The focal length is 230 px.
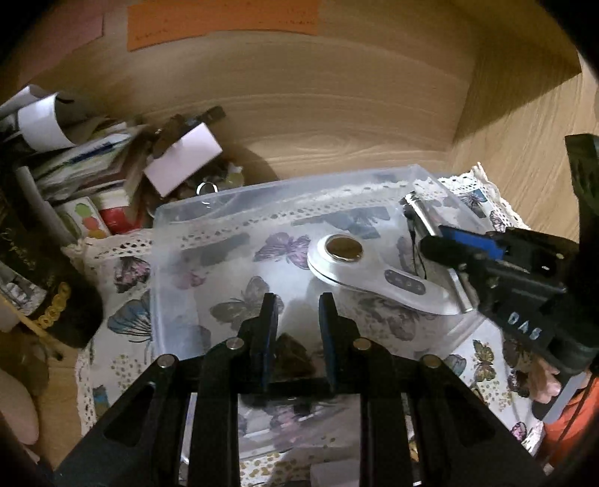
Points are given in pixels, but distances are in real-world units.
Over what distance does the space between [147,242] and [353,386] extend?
0.642 ft

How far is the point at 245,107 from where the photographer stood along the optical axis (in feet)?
0.74

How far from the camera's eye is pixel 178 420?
45 mm

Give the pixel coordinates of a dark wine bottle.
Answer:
(41, 285)

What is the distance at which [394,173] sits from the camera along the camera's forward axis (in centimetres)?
21.8

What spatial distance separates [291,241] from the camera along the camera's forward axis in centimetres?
22.9

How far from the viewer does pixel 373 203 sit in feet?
0.91

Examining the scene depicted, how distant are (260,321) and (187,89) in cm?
24.2

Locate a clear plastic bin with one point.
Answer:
[176, 225]

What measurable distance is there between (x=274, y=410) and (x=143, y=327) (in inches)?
4.67

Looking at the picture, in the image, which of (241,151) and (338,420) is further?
(241,151)

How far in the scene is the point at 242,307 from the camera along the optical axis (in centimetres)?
17.6

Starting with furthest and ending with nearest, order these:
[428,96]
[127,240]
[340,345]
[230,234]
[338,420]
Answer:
1. [428,96]
2. [230,234]
3. [127,240]
4. [338,420]
5. [340,345]

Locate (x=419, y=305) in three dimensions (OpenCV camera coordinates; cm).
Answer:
(10.2, 5.4, 17.0)

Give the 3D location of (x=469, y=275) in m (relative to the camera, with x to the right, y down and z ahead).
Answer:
(0.106, 0.021, 0.113)

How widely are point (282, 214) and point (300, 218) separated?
2.1 cm

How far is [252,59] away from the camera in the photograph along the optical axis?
0.19 m

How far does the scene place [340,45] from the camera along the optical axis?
0.20 m

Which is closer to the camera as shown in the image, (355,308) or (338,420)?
(338,420)
